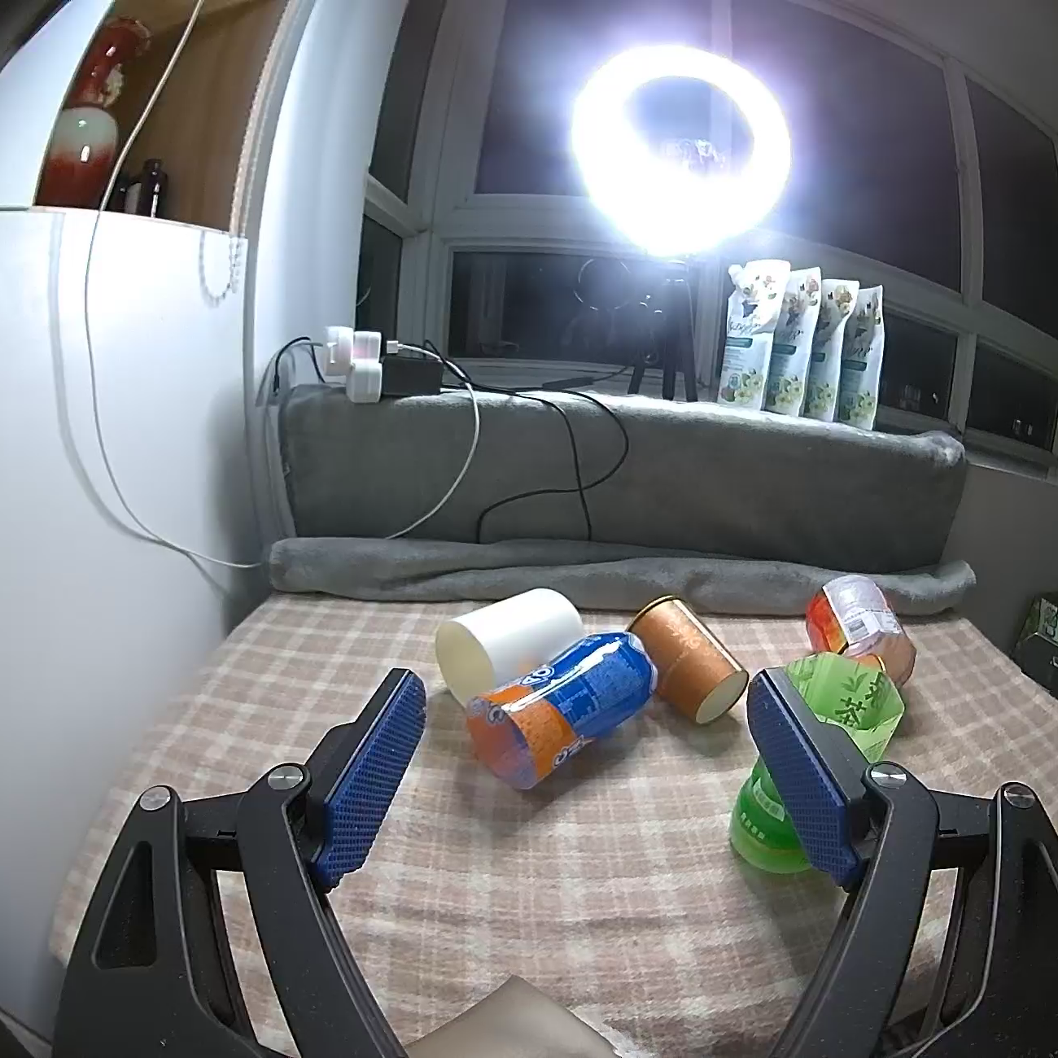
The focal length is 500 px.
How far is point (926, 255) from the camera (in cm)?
107.1
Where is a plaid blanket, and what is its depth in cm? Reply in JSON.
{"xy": [603, 883], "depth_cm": 21.7}
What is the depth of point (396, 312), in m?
1.03
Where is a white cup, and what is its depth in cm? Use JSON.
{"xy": [485, 648], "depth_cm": 30.6}
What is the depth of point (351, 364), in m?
0.43
